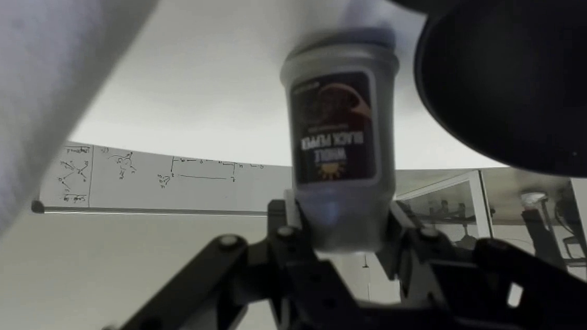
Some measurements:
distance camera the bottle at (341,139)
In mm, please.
135mm or so.

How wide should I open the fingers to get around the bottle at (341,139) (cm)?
My estimate is 3.7cm.

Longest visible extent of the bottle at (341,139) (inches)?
3.1in end to end.

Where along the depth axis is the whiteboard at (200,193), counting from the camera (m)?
1.378m or so.

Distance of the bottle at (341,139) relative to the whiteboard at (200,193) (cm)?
approx 127.2cm

